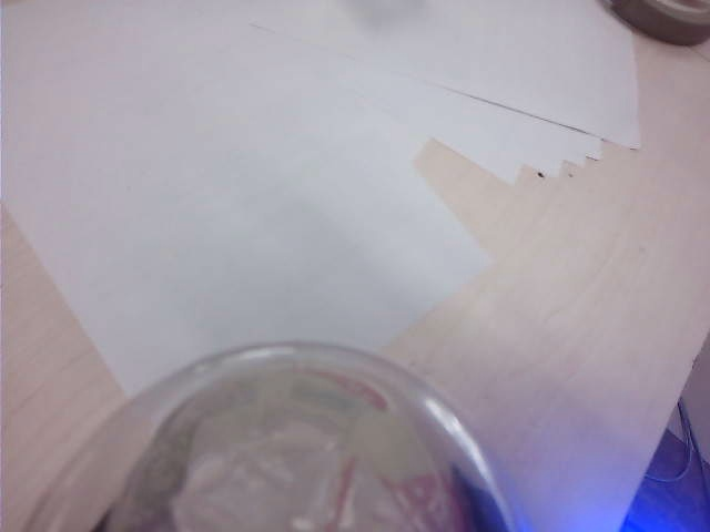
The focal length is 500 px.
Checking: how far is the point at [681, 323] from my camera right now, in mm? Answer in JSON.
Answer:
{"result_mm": 333}
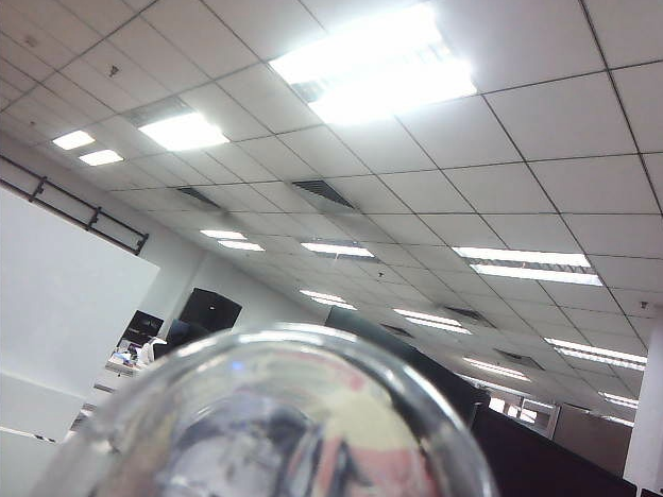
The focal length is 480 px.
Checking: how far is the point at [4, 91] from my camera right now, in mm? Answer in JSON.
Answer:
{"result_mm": 4971}
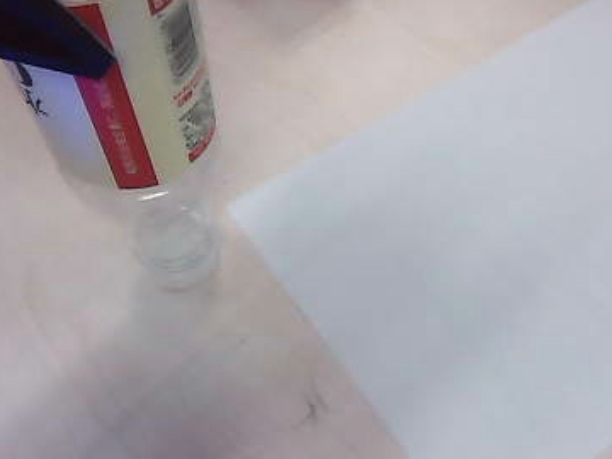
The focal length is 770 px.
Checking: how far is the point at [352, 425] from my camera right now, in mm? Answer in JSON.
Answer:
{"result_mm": 338}
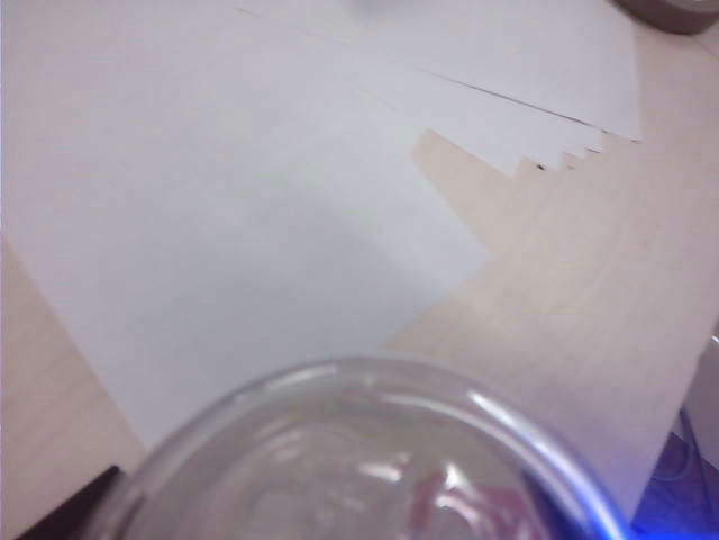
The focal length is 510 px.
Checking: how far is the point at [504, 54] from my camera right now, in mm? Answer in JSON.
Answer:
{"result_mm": 376}
